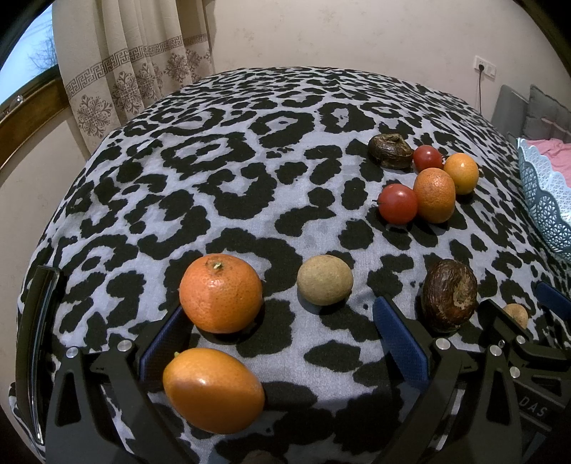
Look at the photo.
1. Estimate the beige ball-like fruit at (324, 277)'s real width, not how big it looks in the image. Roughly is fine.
The beige ball-like fruit at (324, 277): about 3cm.
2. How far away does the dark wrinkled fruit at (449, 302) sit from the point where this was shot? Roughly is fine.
It's about 8cm away.
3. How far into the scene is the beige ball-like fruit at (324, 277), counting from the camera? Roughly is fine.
Close to 10cm.
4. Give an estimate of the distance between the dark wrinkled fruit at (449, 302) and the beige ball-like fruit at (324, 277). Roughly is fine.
About 7cm apart.
